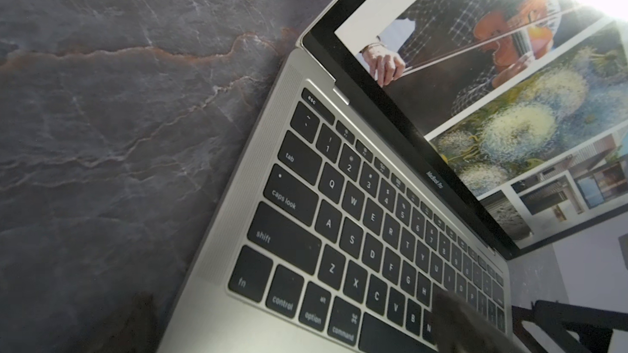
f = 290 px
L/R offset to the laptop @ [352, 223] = 0.04 m to the right
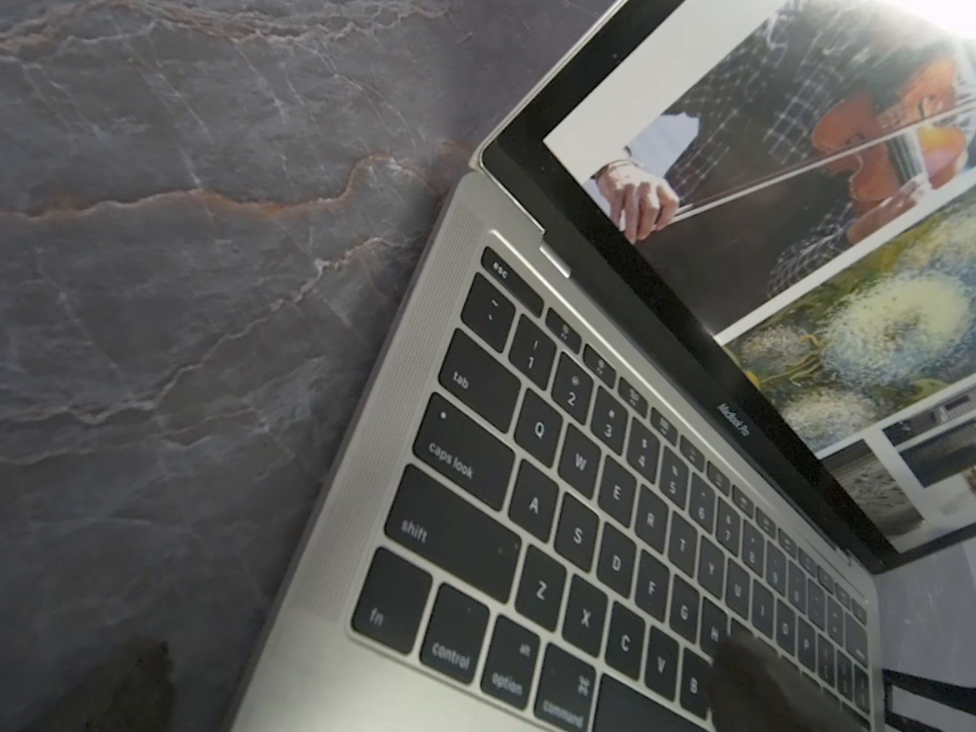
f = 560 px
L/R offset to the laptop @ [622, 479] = 0.06 m to the right
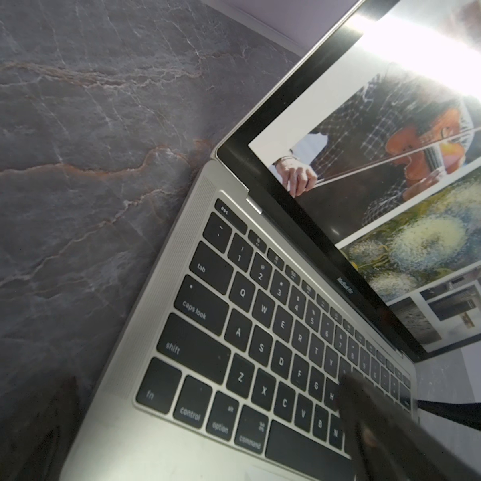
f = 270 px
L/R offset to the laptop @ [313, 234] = 0.08 m to the right
